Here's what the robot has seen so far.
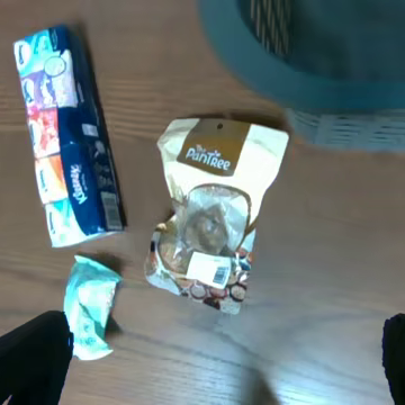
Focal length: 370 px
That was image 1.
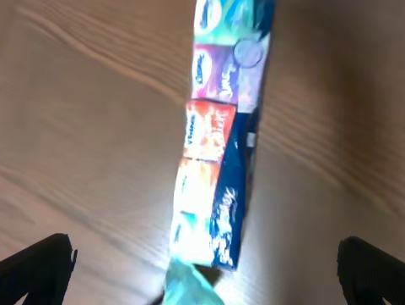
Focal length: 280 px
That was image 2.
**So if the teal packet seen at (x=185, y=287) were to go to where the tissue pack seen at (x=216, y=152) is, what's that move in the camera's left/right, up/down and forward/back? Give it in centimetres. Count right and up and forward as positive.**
[3.2, 14.9, -4.7]

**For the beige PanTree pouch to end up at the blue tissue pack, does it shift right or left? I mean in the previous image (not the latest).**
left

